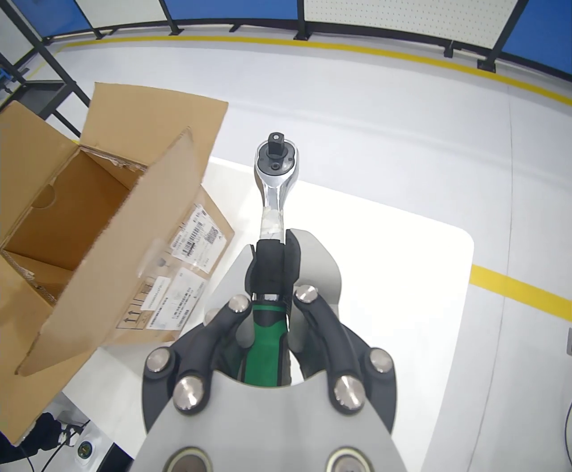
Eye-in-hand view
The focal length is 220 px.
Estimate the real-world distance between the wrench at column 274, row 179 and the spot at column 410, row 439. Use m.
The distance is about 0.404 m.

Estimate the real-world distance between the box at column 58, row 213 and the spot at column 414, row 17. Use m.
The distance is about 2.357 m.

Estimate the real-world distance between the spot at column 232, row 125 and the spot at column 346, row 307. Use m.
The distance is about 1.488 m.

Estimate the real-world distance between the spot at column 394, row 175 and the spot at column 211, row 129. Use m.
The distance is about 1.147 m.

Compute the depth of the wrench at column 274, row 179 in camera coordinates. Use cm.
Somewhere near 14.3 cm.

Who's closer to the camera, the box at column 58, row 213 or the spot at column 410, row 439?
Should be the spot at column 410, row 439.

